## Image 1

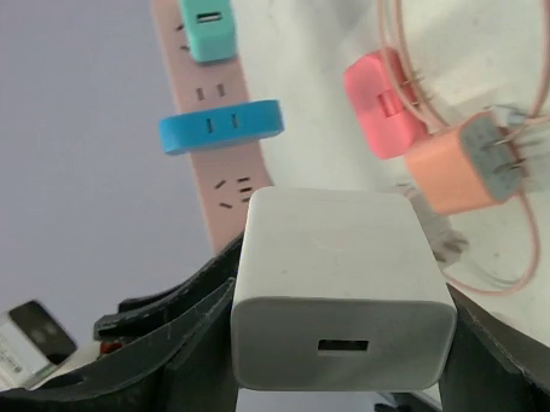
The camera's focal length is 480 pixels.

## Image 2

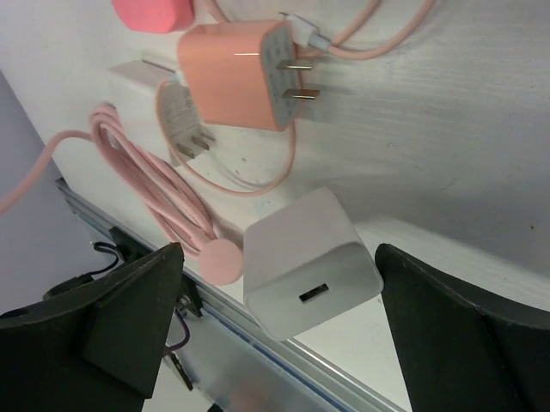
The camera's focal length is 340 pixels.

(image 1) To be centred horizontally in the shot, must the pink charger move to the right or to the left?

Left.

